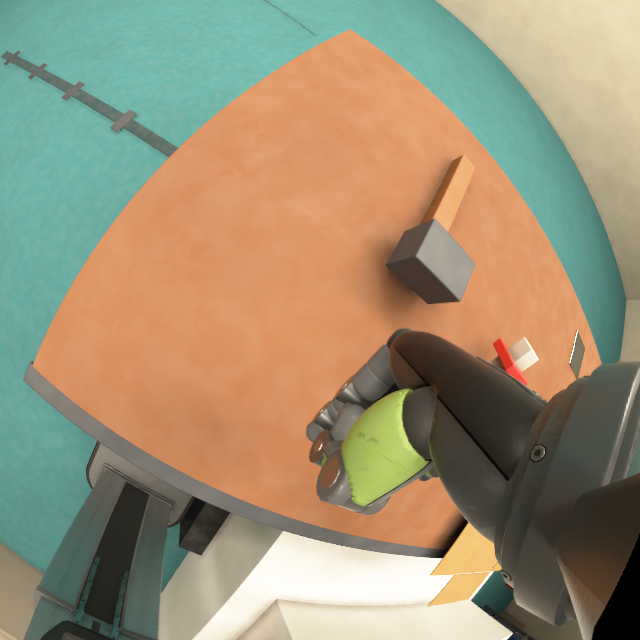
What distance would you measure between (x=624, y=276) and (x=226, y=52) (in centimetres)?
666.2

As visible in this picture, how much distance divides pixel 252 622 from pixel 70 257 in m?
1.456

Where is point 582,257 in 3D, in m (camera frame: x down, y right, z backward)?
(-0.736, 3.092, -2.405)

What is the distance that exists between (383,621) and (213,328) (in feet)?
3.556

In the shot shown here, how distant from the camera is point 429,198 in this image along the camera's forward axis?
14.42 inches

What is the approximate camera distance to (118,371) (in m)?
0.234

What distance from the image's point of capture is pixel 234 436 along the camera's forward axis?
0.274 metres

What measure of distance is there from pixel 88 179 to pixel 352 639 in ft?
6.219

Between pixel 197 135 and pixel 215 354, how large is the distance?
9.44 inches

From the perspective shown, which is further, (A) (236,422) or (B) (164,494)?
(B) (164,494)

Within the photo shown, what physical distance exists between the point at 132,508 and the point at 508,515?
982 millimetres

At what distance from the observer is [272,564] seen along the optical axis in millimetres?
552

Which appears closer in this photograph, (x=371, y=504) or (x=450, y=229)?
(x=371, y=504)

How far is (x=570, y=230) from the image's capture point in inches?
89.98

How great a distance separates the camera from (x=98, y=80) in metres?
0.823

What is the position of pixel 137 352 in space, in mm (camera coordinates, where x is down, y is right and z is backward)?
(31, -175, -242)

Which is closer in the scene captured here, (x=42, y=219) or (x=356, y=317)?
(x=356, y=317)

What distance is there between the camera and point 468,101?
5.617 ft

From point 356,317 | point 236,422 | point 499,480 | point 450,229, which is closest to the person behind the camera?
point 499,480

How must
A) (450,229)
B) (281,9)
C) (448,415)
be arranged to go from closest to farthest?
(448,415) < (450,229) < (281,9)

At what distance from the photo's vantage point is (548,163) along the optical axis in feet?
7.213

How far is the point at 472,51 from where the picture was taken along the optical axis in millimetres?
1875

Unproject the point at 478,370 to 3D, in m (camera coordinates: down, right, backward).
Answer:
(0.015, 0.047, -0.077)
